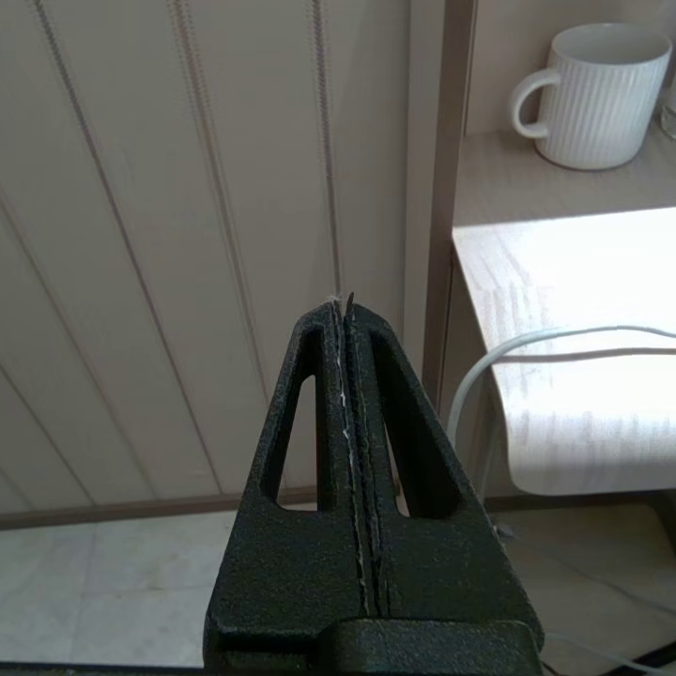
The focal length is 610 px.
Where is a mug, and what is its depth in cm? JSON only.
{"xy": [572, 132], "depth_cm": 50.9}
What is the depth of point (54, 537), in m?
1.115
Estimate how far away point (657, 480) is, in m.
0.379
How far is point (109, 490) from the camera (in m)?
1.081
